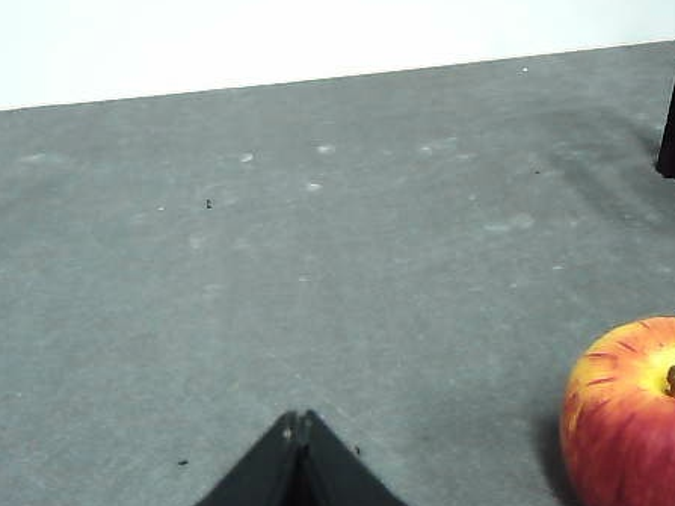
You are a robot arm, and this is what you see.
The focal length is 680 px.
Operator: Please tell me the depth of point x=639, y=234 as seen from the camera.
Robot: 418 mm
Operator: Depth-wise, point x=671, y=314 or point x=275, y=50: which comes first?
Robot: point x=671, y=314
Operator: i need the depth for point x=261, y=308
Robot: 372 mm
Operator: Which one is more distant from the lens: point x=79, y=420 or point x=260, y=52?
Robot: point x=260, y=52
